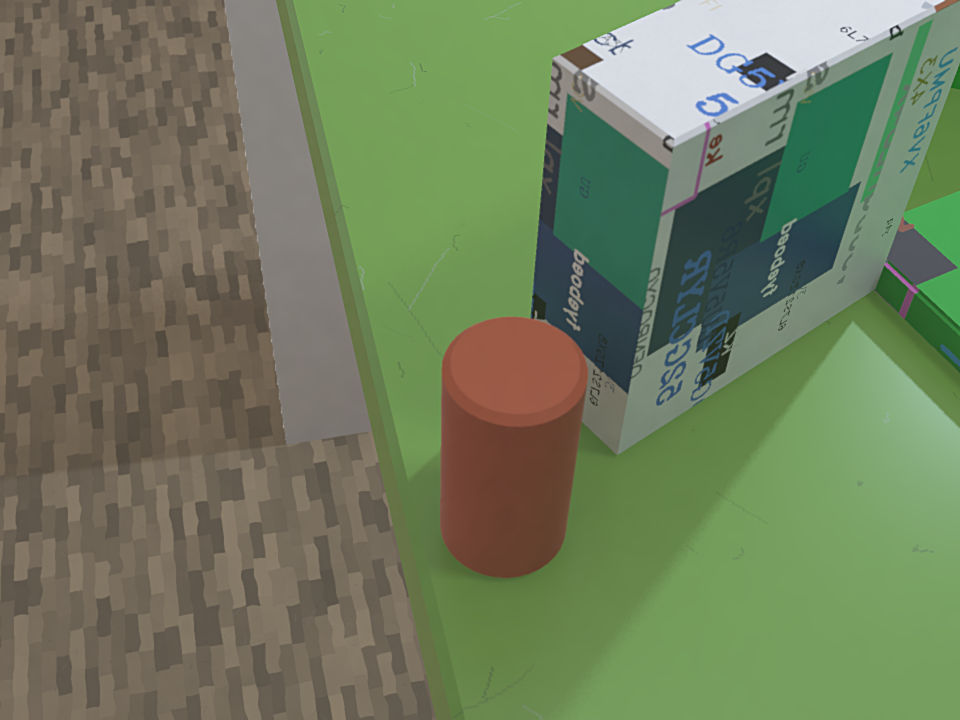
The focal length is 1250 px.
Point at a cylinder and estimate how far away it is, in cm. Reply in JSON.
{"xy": [509, 443], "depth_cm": 20.2}
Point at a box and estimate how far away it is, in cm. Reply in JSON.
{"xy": [727, 186], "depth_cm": 21.3}
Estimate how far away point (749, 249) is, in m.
0.233
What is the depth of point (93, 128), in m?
1.425
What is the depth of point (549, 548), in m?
0.231
